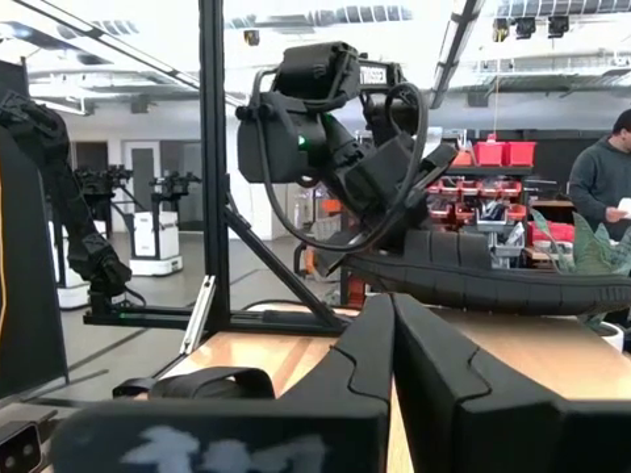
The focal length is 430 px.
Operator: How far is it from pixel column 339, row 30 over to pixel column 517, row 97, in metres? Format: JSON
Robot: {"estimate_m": 1.77}
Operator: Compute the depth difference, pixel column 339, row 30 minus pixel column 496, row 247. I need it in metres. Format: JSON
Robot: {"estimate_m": 1.64}
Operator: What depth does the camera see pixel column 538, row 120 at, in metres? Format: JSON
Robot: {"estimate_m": 3.80}
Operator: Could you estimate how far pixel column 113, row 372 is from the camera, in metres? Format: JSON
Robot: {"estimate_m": 2.59}
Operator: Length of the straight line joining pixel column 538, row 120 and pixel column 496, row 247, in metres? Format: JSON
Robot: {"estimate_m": 2.49}
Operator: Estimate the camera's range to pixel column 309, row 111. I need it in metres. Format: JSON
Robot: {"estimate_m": 0.38}
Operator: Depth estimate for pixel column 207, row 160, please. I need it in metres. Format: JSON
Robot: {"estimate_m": 0.76}
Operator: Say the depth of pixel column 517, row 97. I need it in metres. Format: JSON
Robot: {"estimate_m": 3.86}
